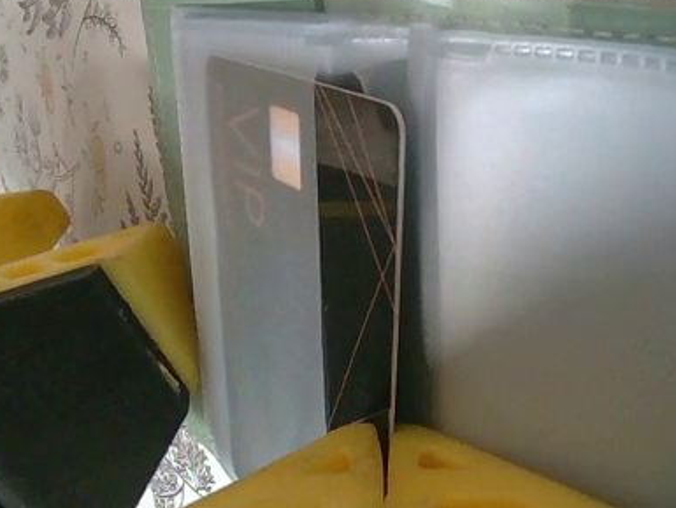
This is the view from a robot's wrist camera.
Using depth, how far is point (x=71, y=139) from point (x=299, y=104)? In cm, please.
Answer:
Approximately 16.1 cm.
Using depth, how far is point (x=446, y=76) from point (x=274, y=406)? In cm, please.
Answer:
Approximately 7.1 cm.
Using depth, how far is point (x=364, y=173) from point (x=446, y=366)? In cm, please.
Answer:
Approximately 2.8 cm.
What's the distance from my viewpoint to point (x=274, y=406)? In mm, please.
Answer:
The depth is 126 mm.
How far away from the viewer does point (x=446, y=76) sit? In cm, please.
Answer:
Point (x=446, y=76) sits about 7.9 cm away.
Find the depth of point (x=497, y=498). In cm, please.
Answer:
The camera is 7.2 cm from point (x=497, y=498).
